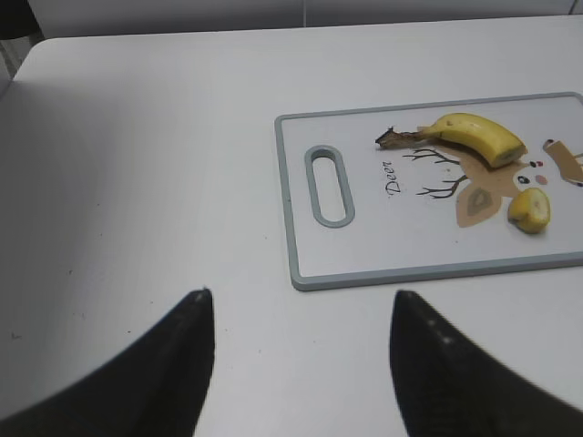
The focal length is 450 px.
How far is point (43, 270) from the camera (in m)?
0.397
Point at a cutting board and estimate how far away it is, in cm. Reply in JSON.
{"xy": [424, 208], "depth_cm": 42.8}
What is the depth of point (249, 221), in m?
0.429
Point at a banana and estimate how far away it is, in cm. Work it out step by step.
Position in the image: (529, 209)
Edge pixels: (517, 195), (546, 224)
Span in the image = √((546 − 517)² + (224 − 195)²) = 41 px
Physical span ≈ 3.6 cm
Distance = focal length × physical span / span in the image = 450 × 3.6 / 41 = 39.5 cm
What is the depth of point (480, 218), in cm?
42.0
